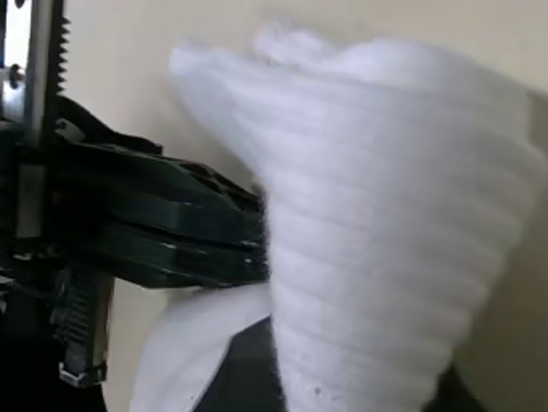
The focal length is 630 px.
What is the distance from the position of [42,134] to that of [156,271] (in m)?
0.049

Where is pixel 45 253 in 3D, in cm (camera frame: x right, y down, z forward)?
(-6.8, 1.4, 18.4)

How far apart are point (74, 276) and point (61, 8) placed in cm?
7.8

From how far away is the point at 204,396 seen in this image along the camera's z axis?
0.066m

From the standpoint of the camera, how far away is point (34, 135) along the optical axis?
6.72 inches

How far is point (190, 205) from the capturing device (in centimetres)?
15.4

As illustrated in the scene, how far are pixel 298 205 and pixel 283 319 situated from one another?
1.2cm

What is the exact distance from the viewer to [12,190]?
171mm

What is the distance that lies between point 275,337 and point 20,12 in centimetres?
13.6

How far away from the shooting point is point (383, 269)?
59 millimetres

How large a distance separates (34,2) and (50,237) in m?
0.064

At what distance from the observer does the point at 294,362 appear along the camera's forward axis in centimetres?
6.1

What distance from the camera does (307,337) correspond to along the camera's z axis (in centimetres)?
6.0

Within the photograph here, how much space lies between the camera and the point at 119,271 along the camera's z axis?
0.174m

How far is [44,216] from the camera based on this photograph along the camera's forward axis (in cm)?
18.0

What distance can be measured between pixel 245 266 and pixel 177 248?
0.021 meters

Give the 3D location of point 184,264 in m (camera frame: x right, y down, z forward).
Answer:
(-0.023, 0.015, 0.156)

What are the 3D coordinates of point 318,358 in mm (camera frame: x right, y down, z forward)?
(4, 15, 59)
